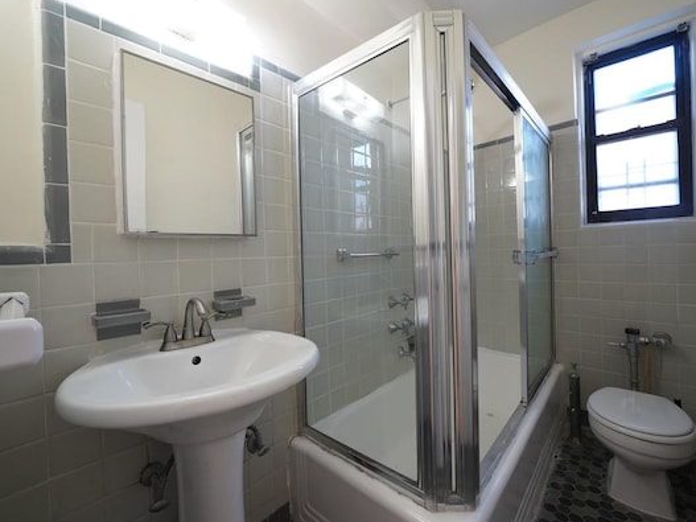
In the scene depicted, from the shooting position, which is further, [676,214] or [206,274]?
[676,214]

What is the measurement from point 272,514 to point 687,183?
2533 millimetres

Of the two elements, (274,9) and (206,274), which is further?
(274,9)

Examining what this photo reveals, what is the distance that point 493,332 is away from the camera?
1.92 metres

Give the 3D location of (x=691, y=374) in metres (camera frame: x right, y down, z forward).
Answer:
(1.74, 0.57, 1.59)

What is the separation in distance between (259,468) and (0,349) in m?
1.17

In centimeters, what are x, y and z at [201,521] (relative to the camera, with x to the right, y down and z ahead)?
(-37, 66, 81)

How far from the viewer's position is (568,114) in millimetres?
1837

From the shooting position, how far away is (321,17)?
4.62ft

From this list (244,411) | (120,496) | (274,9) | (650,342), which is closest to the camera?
(244,411)

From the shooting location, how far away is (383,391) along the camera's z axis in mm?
1442

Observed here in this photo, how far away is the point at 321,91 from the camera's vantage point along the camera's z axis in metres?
1.26

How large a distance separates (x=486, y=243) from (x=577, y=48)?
4.13 ft

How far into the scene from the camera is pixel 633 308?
171cm

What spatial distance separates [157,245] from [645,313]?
2.33 meters

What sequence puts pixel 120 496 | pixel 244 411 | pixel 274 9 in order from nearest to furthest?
pixel 244 411, pixel 120 496, pixel 274 9

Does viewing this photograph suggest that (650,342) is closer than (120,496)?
No

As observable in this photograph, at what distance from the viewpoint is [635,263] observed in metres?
1.70

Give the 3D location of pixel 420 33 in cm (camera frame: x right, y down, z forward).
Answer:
(21, -65, 87)

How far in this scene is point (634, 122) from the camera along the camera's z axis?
177cm

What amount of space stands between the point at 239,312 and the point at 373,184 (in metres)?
0.76

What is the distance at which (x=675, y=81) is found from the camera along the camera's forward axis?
1.66 metres

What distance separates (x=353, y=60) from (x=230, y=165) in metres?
0.59
